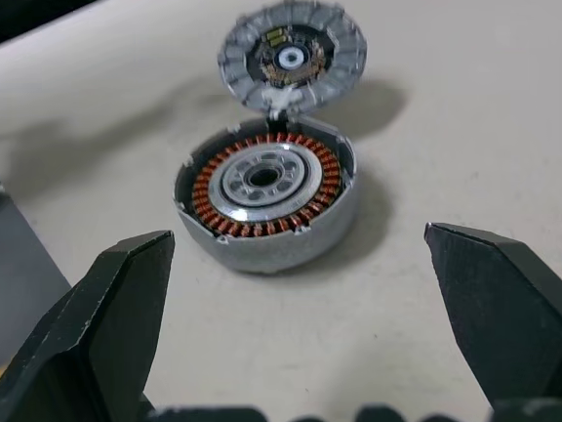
Tell me which of the motor housing and the lid is more distant from the lens.
=> The lid.
teleop here, will the lid fit between the pads at 0.22 metres open?
=> Yes.
